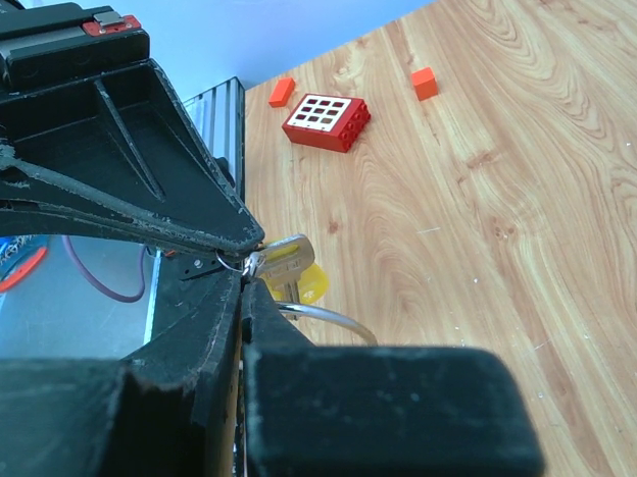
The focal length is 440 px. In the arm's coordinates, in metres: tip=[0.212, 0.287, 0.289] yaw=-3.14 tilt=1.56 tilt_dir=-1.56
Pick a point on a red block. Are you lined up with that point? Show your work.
Red block: pixel (332, 136)
Spot straight below the gripper: (409, 450)
Error right in the image ≈ -0.015 m
Error up in the image ≈ 0.350 m
Image right, in the arm's axes = (cos(yaw), sin(yaw)) = (cos(-3.14), sin(-3.14)) = (-1.000, -0.002)
Image up, in the arm's axes = (-sin(yaw), cos(yaw)) = (0.002, -1.000)
Move = error right × image right + error up × image up = -0.015 × (-1.000, -0.002) + 0.350 × (0.002, -1.000) = (0.016, -0.350) m
Goal = tip + move = (0.212, 0.287) + (0.016, -0.350) = (0.228, -0.063) m
Distance to move = √(0.016² + (-0.350)²) = 0.350 m
Lined up (within 0.02 m)? 0.350 ≥ 0.02, so no
